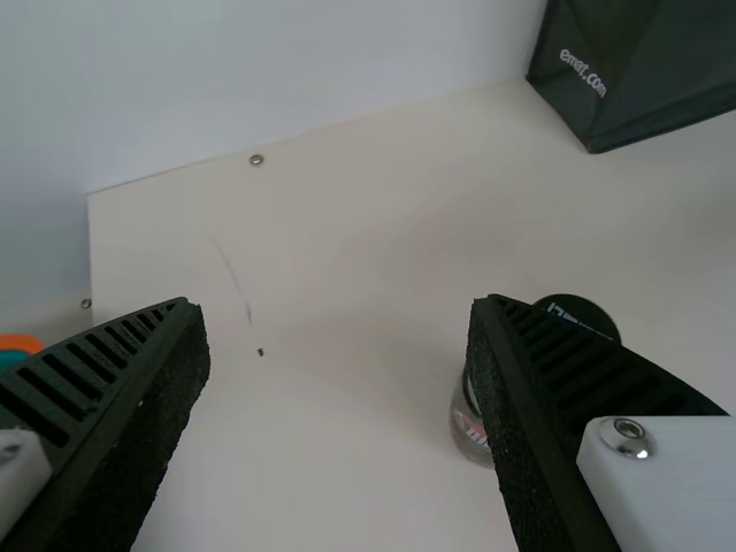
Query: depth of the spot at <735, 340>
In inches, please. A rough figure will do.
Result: 13 inches
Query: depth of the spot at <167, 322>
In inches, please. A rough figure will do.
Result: 4 inches
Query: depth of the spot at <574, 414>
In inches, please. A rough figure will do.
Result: 3 inches
